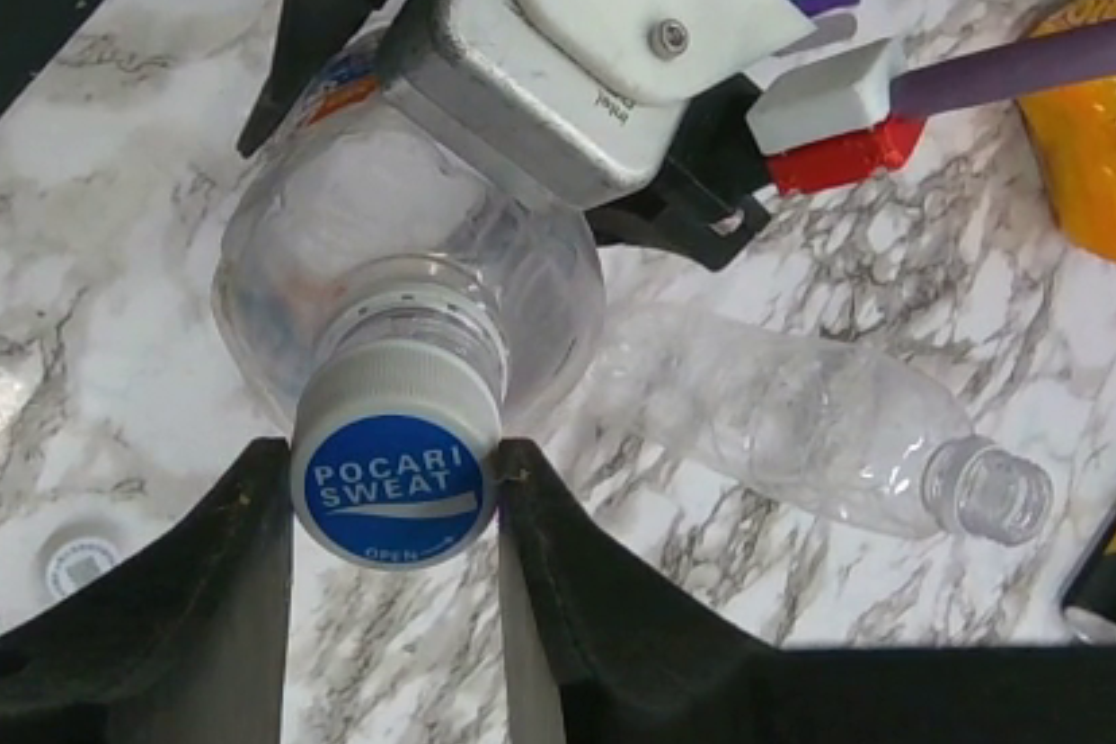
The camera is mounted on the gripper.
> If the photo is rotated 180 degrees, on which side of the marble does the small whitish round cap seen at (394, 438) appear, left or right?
Left.
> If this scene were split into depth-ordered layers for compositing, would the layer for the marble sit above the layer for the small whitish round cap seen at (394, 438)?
No.
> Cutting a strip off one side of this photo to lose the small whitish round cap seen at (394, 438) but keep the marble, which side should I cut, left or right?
Right.
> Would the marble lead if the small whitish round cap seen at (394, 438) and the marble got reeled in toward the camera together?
No.
